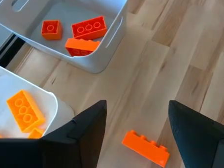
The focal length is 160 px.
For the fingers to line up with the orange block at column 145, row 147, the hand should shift 1.7 centimeters to the right.
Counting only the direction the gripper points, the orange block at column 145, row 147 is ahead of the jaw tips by 7.7 centimeters.
